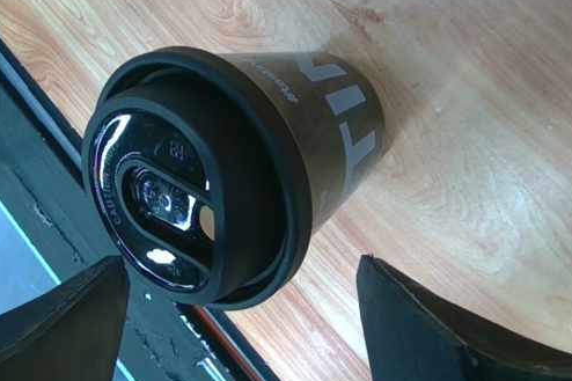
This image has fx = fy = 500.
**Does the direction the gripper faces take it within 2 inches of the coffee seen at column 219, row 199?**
yes

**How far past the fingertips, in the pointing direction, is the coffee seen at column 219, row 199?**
approx. 0.2 inches

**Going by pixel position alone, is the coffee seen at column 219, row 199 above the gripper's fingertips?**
yes

